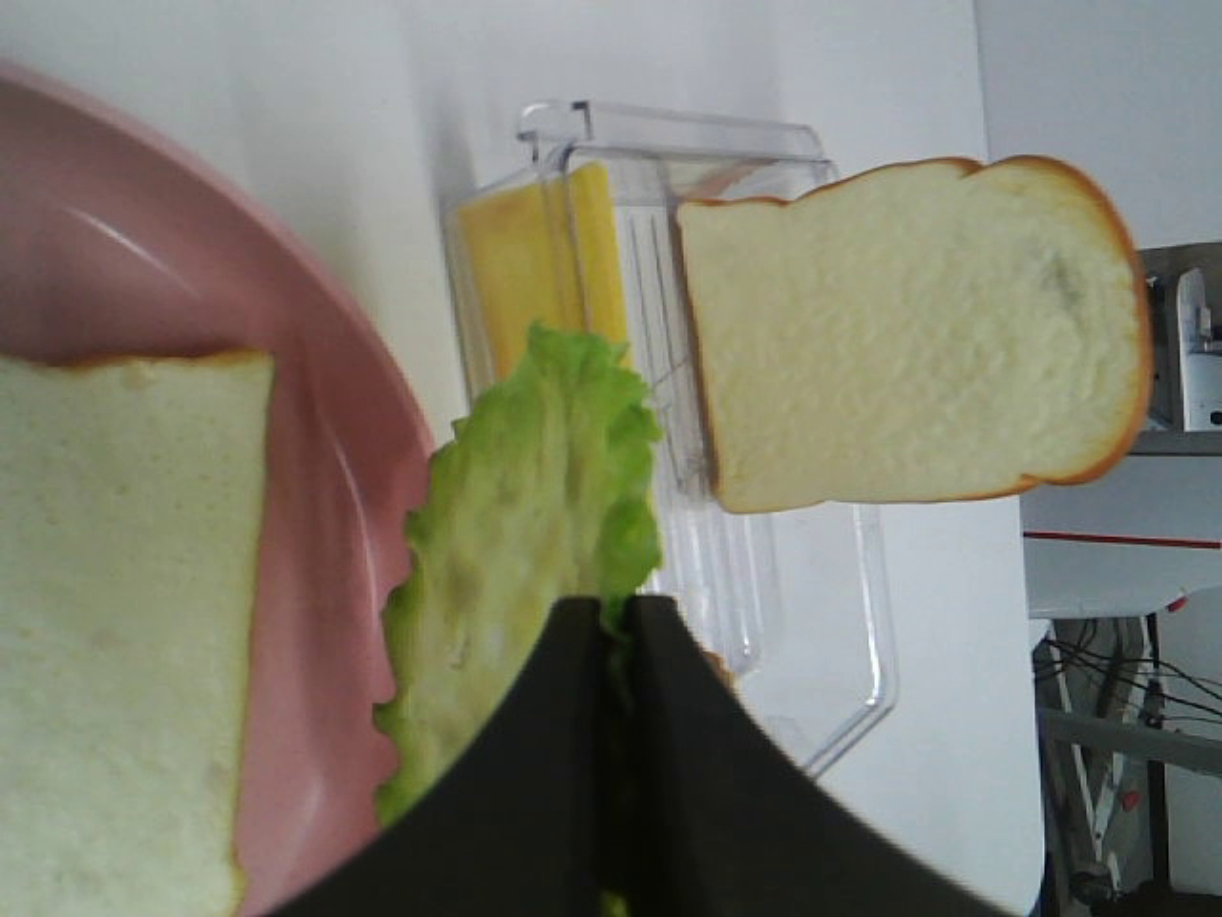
Quick check: the slice @ (923,329) wider than 0.2 m? No.
Measure how far the plate @ (134,253) and the slice @ (923,329) are from each other. In m, please. Digits only. 0.210
